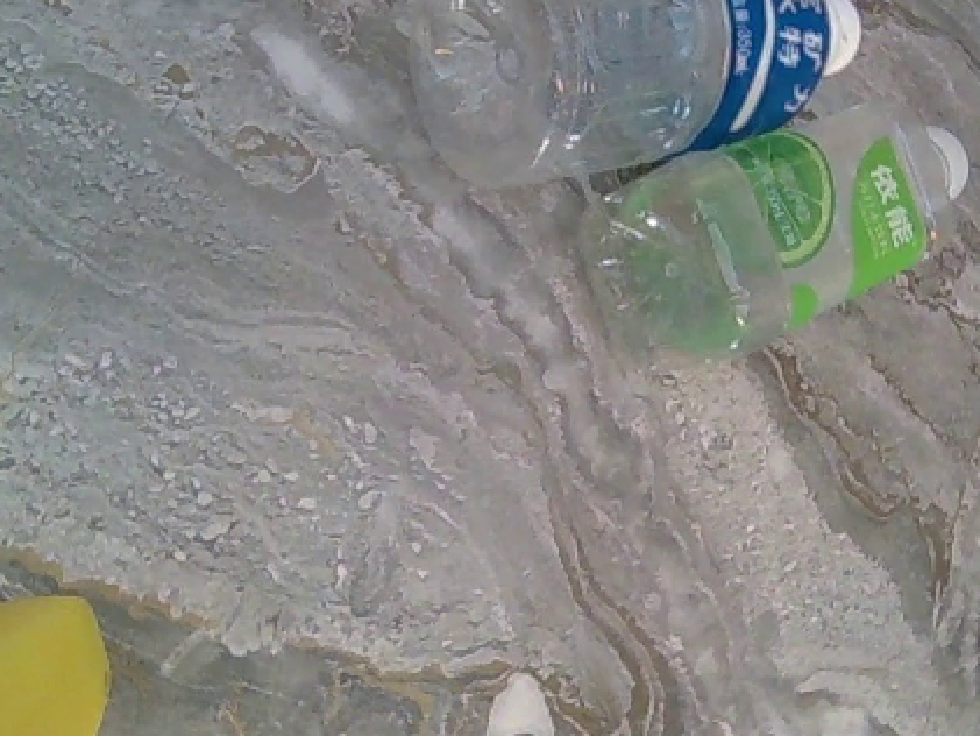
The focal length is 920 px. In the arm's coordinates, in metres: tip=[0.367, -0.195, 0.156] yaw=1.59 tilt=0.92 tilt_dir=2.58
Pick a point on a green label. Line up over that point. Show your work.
Green label: at (888, 229)
Where the gripper would land: (188, 605)
Offset right in the picture ≈ 0.183 m
Offset up in the picture ≈ 0.109 m
Picture right, in the arm's axes = (cos(yaw), sin(yaw)) = (cos(1.59), sin(1.59)) = (-0.019, 1.000)
Picture up, in the arm's axes = (-sin(yaw), cos(yaw)) = (-1.000, -0.019)
Move = offset right × picture right + offset up × picture up = 0.183 × (-0.019, 1.000) + 0.109 × (-1.000, -0.019) = (-0.112, 0.181) m
Goal = tip + move = (0.367, -0.195) + (-0.112, 0.181) = (0.255, -0.014) m
Distance to move = √((-0.112)² + 0.181²) = 0.213 m
Lined up to begin with (within 0.02 m)? 0.213 ≥ 0.02, so no
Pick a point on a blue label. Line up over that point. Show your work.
Blue label: at (773, 1)
Where the gripper would land: (188, 605)
Offset right in the picture ≈ 0.129 m
Offset up in the picture ≈ 0.166 m
Picture right, in the arm's axes = (cos(yaw), sin(yaw)) = (cos(1.59), sin(1.59)) = (-0.019, 1.000)
Picture up, in the arm's axes = (-sin(yaw), cos(yaw)) = (-1.000, -0.019)
Move = offset right × picture right + offset up × picture up = 0.129 × (-0.019, 1.000) + 0.166 × (-1.000, -0.019) = (-0.168, 0.126) m
Goal = tip + move = (0.367, -0.195) + (-0.168, 0.126) = (0.199, -0.069) m
Distance to move = √((-0.168)² + 0.126²) = 0.210 m
Lined up to begin with (within 0.02 m)? 0.210 ≥ 0.02, so no
